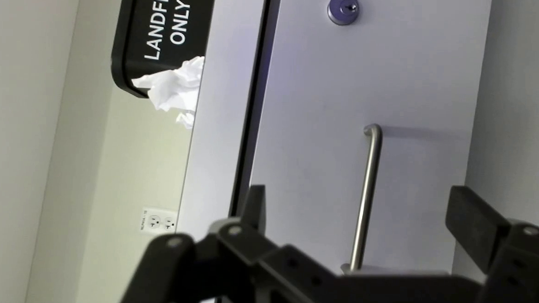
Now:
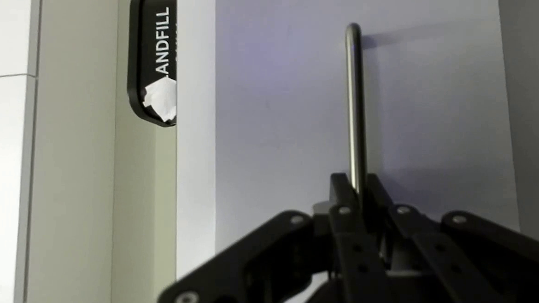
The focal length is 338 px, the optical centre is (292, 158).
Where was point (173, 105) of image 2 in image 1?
[170, 95]
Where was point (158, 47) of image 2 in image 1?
[153, 19]
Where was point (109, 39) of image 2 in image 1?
out of view
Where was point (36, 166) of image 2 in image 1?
out of view
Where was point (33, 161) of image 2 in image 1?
out of view
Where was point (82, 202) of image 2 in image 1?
[19, 147]
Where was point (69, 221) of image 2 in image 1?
[3, 166]
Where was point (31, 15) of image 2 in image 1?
out of view
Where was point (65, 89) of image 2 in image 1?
[18, 19]
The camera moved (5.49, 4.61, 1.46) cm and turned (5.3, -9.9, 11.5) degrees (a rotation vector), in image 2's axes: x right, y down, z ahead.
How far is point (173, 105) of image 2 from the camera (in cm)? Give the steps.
In image 1: (170, 95)
Lens distortion: small
Corrected for the turn = (170, 95) rotated by (-5.3, 9.9, -11.5) degrees = (227, 147)
Parallax in x = 227 − 173 = 54 px
Pixels from centre = 227 − 292 = -65 px
Depth = (focal length × move right − pixels from centre × move ahead) ÷ parallax = (338 × 5.49 − (-65) × 1.46) ÷ 54 = (1855.62 − (-94.9)) ÷ 54 = 1950.52 ÷ 54 = 36.1 cm
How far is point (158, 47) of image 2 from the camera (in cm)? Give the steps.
In image 1: (153, 19)
Lens distortion: small
Corrected for the turn = (153, 19) rotated by (-5.3, 9.9, -11.5) degrees = (201, 83)
Parallax in x = 201 − 158 = 43 px
Pixels from centre = 201 − 292 = -91 px
Depth = (focal length × move right − pixels from centre × move ahead) ÷ parallax = (338 × 5.49 − (-91) × 1.46) ÷ 43 = (1855.62 − (-132.86)) ÷ 43 = 1988.48 ÷ 43 = 46.2 cm
